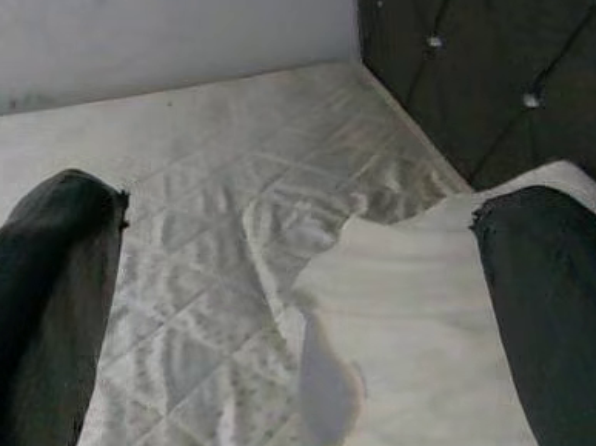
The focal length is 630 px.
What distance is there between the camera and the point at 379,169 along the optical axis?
3.184 feet

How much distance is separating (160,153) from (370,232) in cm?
57.1

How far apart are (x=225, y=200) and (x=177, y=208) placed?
0.238 ft

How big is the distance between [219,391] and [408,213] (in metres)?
0.373

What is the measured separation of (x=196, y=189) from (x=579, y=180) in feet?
1.837

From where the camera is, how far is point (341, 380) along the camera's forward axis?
0.482m

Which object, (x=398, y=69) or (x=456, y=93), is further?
(x=398, y=69)

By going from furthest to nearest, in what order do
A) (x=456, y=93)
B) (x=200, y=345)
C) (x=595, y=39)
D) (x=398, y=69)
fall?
(x=398, y=69)
(x=456, y=93)
(x=200, y=345)
(x=595, y=39)

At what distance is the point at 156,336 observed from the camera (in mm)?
717

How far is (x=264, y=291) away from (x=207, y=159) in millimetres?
353

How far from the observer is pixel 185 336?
2.345 feet

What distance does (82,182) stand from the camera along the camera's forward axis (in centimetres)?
9.4

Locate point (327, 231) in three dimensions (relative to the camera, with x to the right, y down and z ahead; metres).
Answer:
(0.039, 0.011, 0.858)

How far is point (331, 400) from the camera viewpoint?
481 mm

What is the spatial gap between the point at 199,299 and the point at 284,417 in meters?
0.202

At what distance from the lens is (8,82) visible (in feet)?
4.215

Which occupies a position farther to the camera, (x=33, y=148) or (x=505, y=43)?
(x=33, y=148)

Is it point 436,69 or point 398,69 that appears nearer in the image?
point 436,69

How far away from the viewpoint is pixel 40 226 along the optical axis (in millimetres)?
78

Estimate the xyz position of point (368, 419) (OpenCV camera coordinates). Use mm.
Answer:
(47, 132, 440)

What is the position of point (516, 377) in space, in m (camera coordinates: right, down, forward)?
(0.033, 0.023, 0.099)

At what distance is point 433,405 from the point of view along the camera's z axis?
42.0cm

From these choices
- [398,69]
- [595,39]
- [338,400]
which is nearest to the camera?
[338,400]
